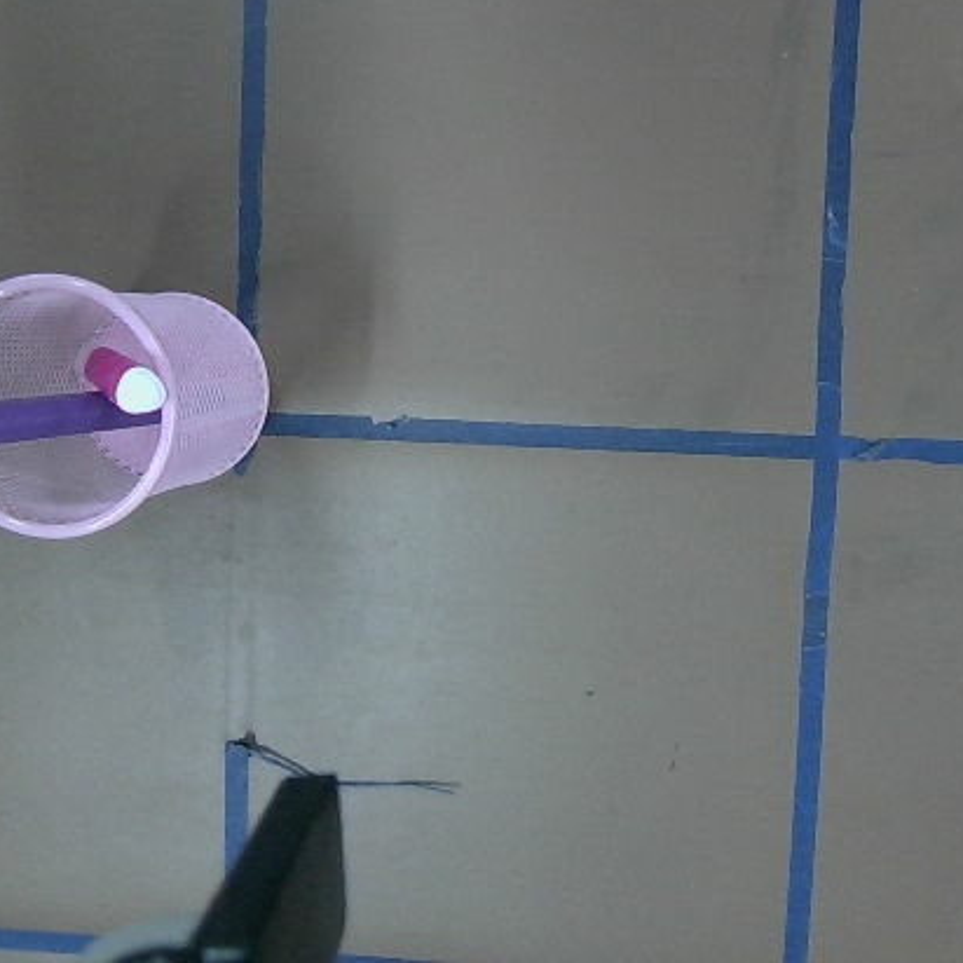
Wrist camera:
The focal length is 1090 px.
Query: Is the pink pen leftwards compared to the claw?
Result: yes
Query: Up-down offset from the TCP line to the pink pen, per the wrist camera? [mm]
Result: From the hand camera's perspective, the pink pen is offset from the gripper centerline by 42 millimetres up.
